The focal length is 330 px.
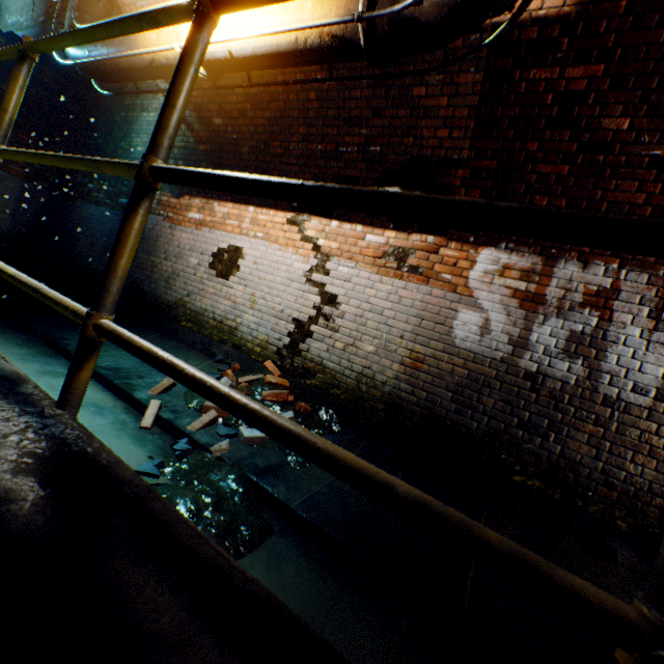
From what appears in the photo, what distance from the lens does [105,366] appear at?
13.0 feet

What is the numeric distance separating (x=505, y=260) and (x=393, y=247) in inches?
47.5

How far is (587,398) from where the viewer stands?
9.73ft

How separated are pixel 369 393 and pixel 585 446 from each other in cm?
205

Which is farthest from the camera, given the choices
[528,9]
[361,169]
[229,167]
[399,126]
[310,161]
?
[229,167]

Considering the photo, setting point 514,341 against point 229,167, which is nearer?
point 514,341

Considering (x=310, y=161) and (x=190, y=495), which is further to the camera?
(x=310, y=161)

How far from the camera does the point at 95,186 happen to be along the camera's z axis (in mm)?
7355

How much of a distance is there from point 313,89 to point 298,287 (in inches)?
96.1

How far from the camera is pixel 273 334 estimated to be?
15.1 ft

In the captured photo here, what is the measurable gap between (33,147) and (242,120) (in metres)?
6.49

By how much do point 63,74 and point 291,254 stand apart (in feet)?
27.2

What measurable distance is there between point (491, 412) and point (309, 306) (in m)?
2.45

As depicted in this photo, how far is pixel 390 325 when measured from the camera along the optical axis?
388 centimetres

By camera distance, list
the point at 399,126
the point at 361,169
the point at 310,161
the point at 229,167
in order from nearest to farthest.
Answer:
the point at 399,126 → the point at 361,169 → the point at 310,161 → the point at 229,167

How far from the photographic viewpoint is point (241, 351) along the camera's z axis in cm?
482

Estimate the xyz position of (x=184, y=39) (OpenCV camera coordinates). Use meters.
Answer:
(-1.45, -2.86, 3.25)

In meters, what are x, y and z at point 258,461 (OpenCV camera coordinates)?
(-0.65, 1.15, 2.96)

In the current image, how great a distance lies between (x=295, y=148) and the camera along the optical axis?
4.58 m

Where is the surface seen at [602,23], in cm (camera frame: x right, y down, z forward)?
(210, -240, 258)

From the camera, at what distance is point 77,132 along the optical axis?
8.05m

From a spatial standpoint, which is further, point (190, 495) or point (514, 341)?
point (514, 341)

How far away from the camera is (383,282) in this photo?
3.98 metres
